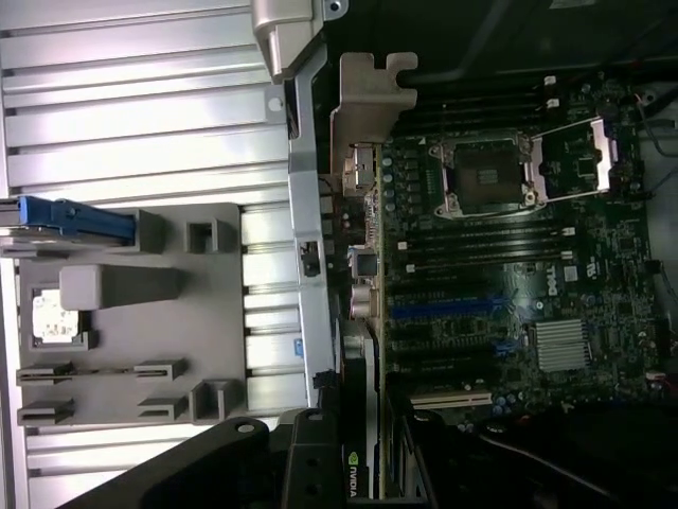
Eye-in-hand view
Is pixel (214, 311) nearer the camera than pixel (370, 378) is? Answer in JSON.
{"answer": false}
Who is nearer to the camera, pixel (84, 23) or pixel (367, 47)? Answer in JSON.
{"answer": "pixel (367, 47)"}
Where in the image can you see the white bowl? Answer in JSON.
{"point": null}
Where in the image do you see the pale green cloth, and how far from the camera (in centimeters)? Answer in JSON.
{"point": null, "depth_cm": null}
